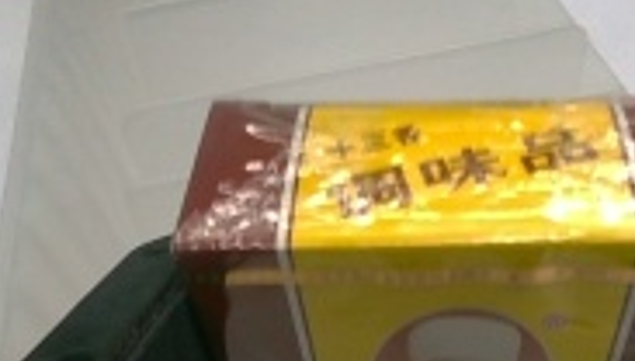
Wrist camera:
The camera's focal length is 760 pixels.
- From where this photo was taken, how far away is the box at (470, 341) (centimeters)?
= 8.2
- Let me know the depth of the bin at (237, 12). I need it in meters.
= 0.238
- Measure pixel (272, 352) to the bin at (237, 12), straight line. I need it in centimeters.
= 16.9
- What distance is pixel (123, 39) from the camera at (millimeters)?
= 236
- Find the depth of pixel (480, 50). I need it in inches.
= 8.8
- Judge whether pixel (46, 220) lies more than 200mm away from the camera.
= no
